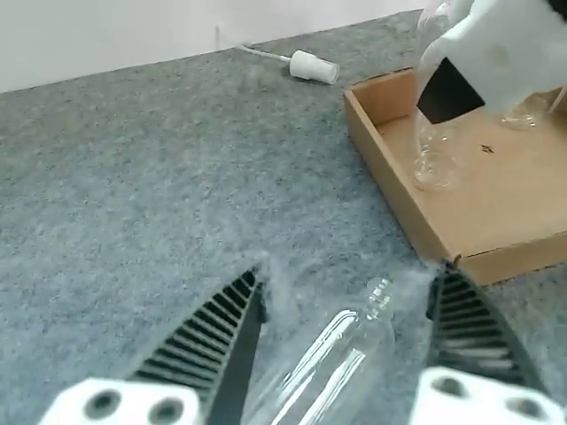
How much farther off is the spot at (320, 289) than the spot at (194, 317) in centimetres?
13.3
Estimate the real-world distance between the spot at (365, 150) and the spot at (299, 245). (in centimetres)
8.0
In this picture, how far from the camera is the spot at (166, 144) in centimetres?
34.4
What's the extra depth of the spot at (299, 245) beyond the spot at (493, 402) in centimetres?
18.6
From the camera, how far is the spot at (555, 135) in centimetres?
28.0
Measure the spot at (166, 144) to the spot at (194, 317), straight line. (in centimetres)
26.7
Measure the straight-line distance from the spot at (493, 402) to the spot at (555, 135). (in centimetres)
27.2
